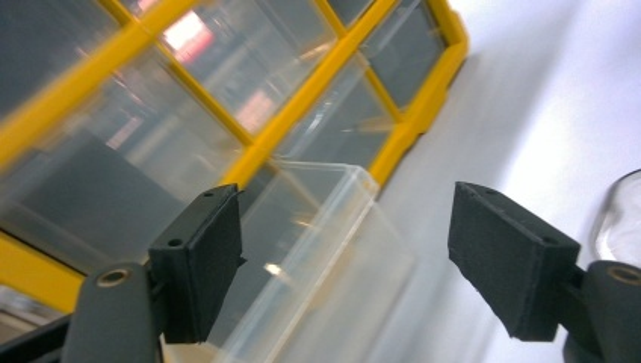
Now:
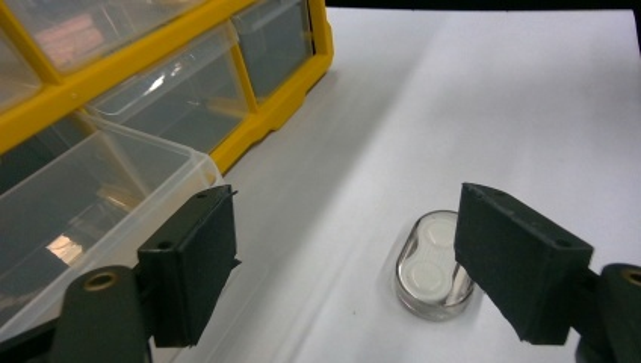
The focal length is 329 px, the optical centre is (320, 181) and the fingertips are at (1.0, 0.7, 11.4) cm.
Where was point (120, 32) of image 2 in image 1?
[282, 93]
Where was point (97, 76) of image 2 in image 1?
[274, 130]
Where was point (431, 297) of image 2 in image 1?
out of view
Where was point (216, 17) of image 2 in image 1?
[346, 52]
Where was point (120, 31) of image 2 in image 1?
[282, 92]
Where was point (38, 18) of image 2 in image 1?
[233, 104]
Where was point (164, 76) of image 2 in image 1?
[318, 115]
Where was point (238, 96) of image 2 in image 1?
[382, 112]
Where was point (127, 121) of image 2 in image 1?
[300, 158]
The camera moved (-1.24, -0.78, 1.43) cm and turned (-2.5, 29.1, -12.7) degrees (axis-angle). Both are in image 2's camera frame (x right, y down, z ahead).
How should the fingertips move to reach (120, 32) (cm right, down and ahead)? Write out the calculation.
Match in image 1: (282, 93)
Lens distortion: small
With the camera's turn undone = (282, 93) rotated by (2.5, -29.1, 12.7) degrees = (113, 29)
Parallax in x = 113 - 120 = -7 px, too small to triangulate
Depth ≈ 18.1 cm
Right of the camera ≈ -11.2 cm
Down from the camera ≈ -8.3 cm
From the fingertips = (right, down, depth) - fingertips = (-11.2, -8.3, 18.1) - (1.0, 0.7, 11.4) = (-12.2, -9.0, 6.7) cm
Between the fingers? no
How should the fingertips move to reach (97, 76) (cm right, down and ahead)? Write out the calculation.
Match in image 1: (274, 130)
Lens distortion: small
With the camera's turn undone = (274, 130) rotated by (2.5, -29.1, 12.7) degrees = (91, 69)
Parallax in y = 69 - 76 = -7 px, too small to triangulate
Depth ≈ 16.8 cm
Right of the camera = (x - centre x) × depth / focal length = (97 - 320) × 16.8 / 329 = -11.4 cm
Down from the camera = (y - centre y) × depth / focal length = (76 - 181) × 16.8 / 329 = -5.4 cm
From the fingertips = (right, down, depth) - fingertips = (-11.4, -5.4, 16.8) - (1.0, 0.7, 11.4) = (-12.4, -6.1, 5.4) cm
Between the fingers? no
